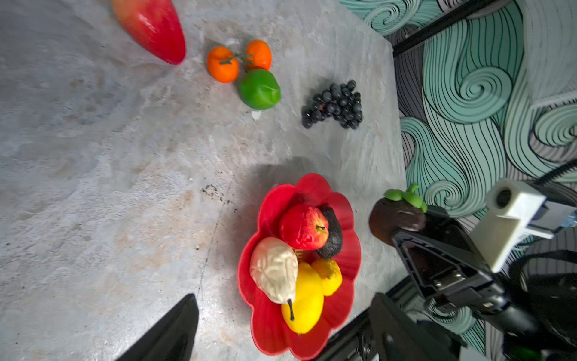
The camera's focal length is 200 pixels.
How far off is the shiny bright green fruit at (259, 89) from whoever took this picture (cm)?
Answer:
28.9 centimetres
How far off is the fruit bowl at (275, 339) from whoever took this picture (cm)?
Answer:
27.6 centimetres
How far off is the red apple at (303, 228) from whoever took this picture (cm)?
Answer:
29.1 centimetres
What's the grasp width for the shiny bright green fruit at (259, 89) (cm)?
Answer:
5.7 centimetres
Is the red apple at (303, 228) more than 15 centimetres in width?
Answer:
no
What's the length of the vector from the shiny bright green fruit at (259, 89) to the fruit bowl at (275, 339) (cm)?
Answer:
32.4 centimetres
